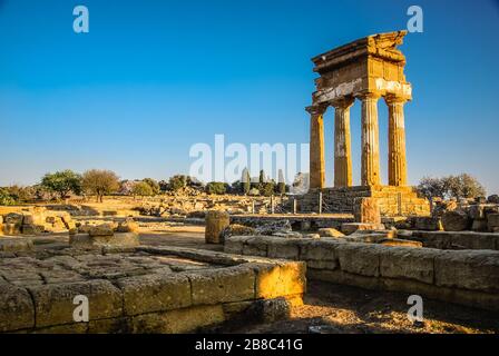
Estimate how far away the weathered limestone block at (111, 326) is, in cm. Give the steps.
Edge pixels: (87, 325), (129, 325)
Actual size ≈ 36.4 cm
Apparent size = 129 − 87 = 42 px
Focal length ≈ 420 px
Distance = focal length × actual size / apparent size = 420 × 36.4 / 42 = 364.0 cm
